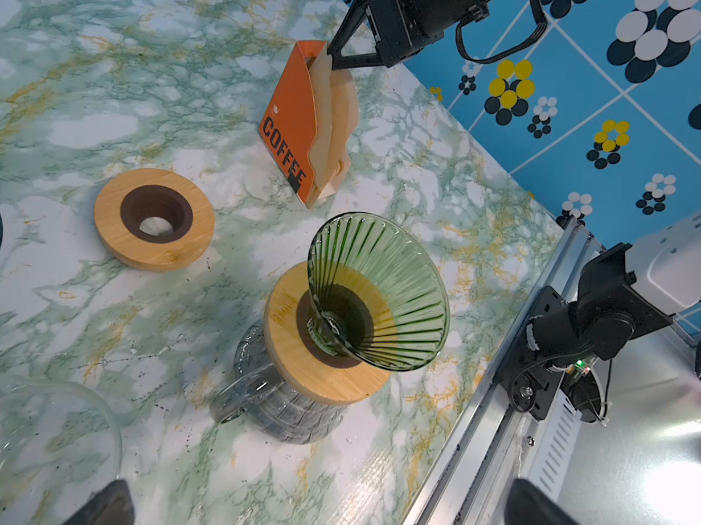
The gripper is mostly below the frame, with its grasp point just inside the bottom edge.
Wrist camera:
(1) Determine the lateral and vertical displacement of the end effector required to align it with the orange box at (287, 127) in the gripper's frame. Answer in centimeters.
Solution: left: 2.7, then up: 3.7
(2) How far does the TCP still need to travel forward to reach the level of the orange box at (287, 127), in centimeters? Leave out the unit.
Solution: 39.8
